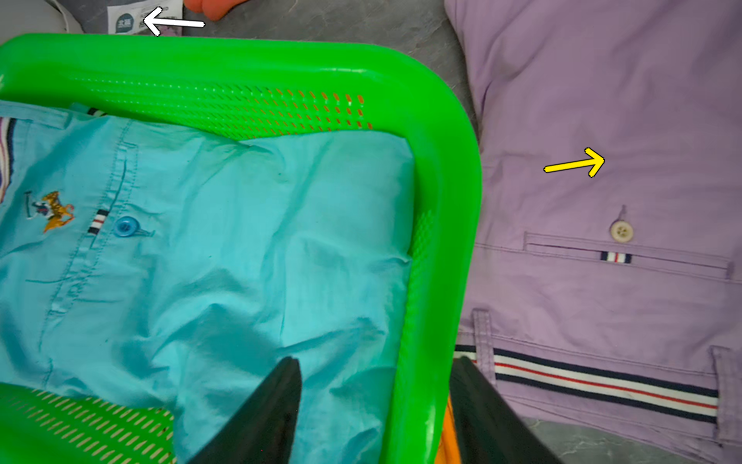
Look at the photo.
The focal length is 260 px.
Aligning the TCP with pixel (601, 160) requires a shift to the right.
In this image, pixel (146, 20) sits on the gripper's left.
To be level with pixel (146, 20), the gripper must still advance 314 mm.
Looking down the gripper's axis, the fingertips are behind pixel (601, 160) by 134 mm.
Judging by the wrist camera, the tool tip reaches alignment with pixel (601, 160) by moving up.
